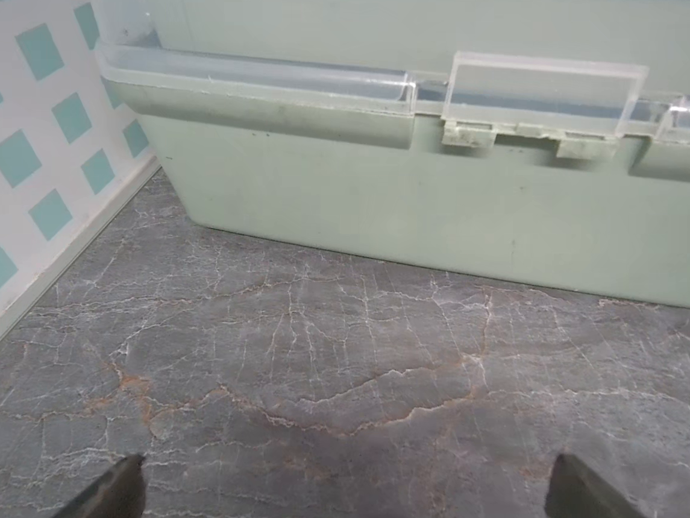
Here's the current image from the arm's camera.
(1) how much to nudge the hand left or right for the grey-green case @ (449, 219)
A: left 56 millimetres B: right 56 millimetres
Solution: B
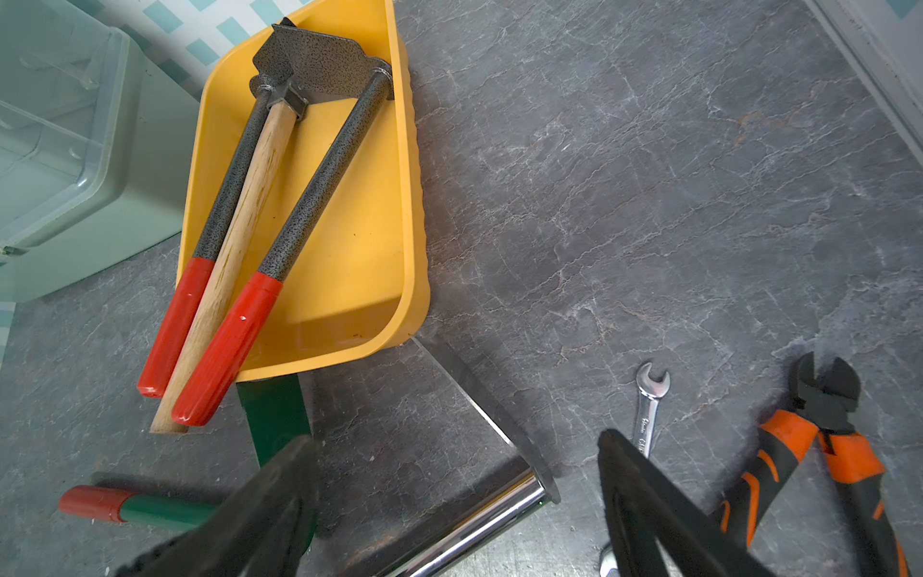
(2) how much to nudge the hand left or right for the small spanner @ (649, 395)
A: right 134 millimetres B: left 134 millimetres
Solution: A
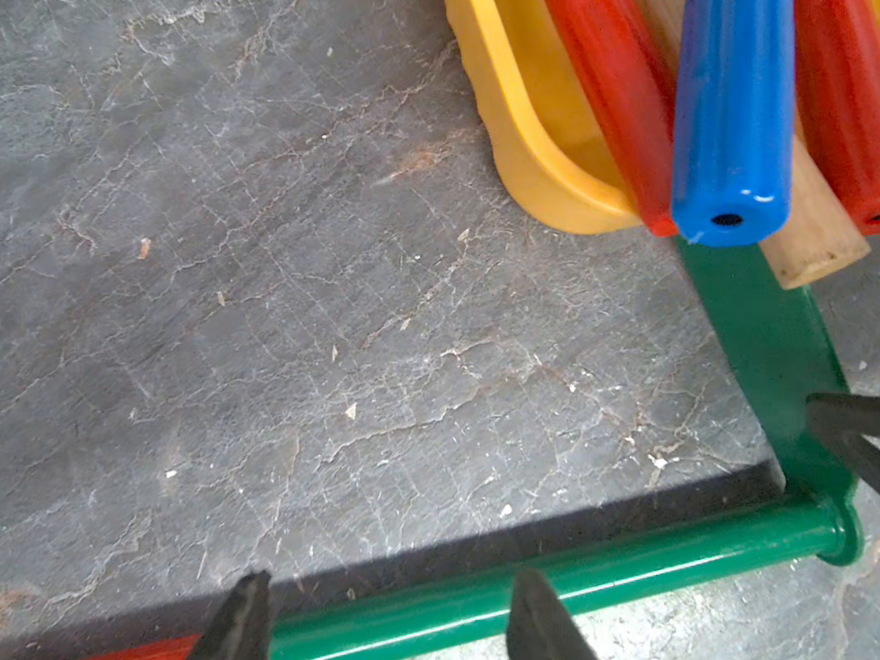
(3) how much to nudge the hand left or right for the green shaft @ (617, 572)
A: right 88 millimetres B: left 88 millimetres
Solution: A
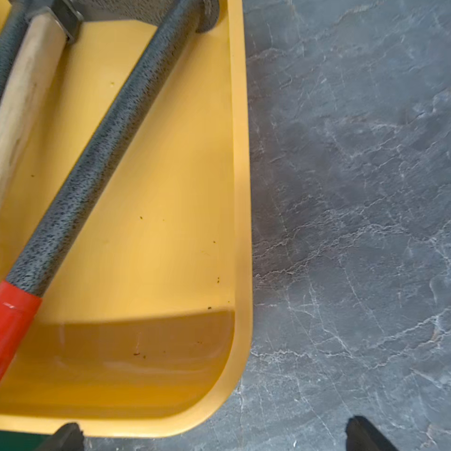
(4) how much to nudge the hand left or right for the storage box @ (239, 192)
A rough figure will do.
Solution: right 12 millimetres
